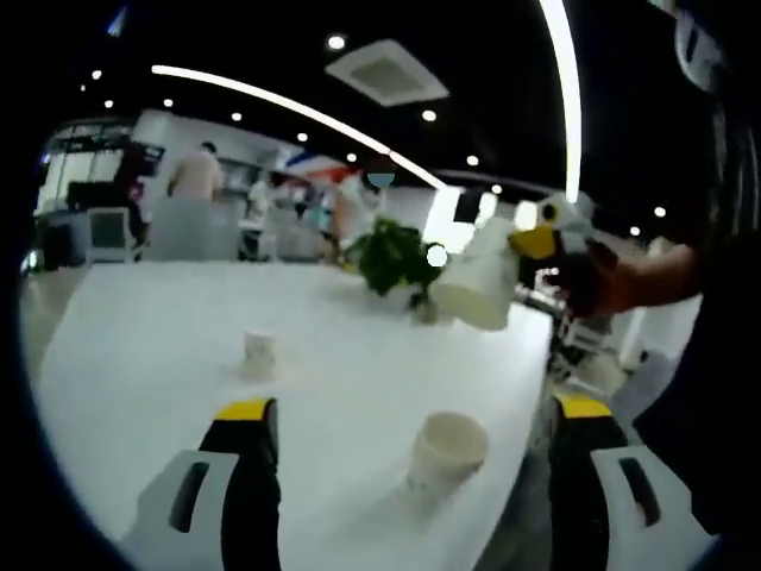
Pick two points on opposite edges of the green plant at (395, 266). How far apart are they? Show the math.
Real span ≈ 22.9 cm
Edge pixels: (373, 289), (422, 240)
Apparent span = √((422 - 373)² + (289 - 240)²) = 69 px
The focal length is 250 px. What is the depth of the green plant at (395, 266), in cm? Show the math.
Distance = focal length · real span / apparent span = 250 · 22.9 / 69 = 83.0 cm
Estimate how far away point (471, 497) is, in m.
0.232
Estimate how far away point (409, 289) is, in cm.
88.5
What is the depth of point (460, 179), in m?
5.009
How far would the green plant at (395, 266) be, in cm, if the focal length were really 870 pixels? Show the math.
Distance = focal length · real span / apparent span = 870 · 22.9 / 69 = 288.7 cm
